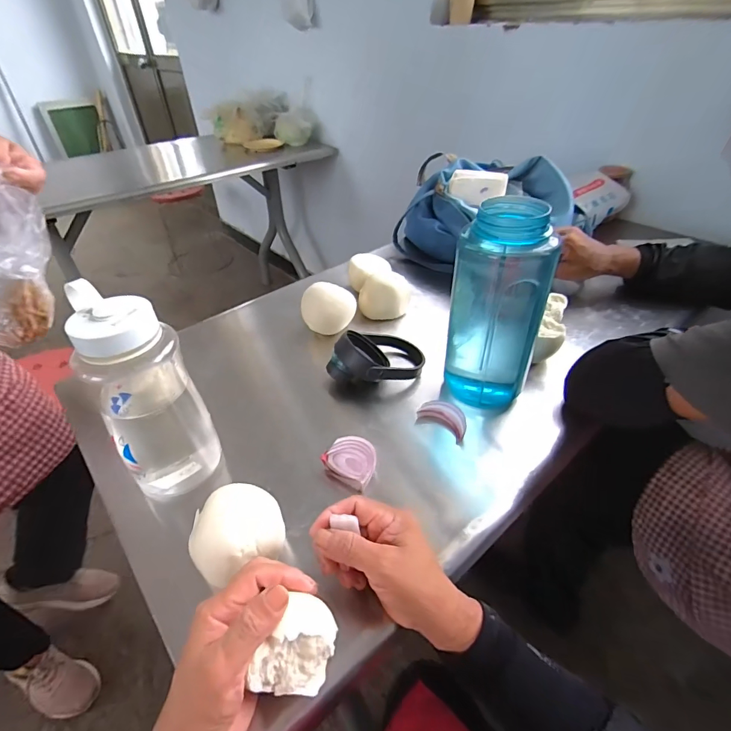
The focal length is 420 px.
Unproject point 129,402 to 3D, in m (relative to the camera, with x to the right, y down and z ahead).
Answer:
(-0.246, 0.039, 0.433)

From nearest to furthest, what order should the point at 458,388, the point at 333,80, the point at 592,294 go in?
the point at 458,388
the point at 592,294
the point at 333,80

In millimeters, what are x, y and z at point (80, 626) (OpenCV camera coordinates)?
(-729, 667, 1064)

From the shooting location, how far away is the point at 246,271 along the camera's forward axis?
8.069ft

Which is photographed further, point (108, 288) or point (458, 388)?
point (108, 288)

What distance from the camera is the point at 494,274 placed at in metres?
0.420

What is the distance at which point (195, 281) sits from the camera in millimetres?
2479

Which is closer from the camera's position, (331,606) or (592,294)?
(331,606)

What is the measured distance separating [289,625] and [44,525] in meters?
0.991

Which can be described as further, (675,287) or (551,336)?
(675,287)

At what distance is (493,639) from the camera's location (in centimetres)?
30.7

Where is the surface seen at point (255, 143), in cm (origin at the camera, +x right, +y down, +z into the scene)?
(-43.5, -87.6, 163.9)

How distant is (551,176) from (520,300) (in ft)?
1.688

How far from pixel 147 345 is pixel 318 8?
5.202 feet

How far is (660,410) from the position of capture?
1.384 ft

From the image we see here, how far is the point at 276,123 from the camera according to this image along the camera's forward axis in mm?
1649

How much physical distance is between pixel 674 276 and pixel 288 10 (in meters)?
1.546

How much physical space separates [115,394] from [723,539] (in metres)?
0.732

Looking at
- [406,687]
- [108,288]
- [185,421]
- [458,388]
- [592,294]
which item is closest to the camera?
[185,421]

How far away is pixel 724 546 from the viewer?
1.690ft

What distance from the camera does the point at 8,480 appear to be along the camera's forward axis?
69.9 centimetres

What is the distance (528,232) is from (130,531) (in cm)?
50.2

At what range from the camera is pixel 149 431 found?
0.413 meters
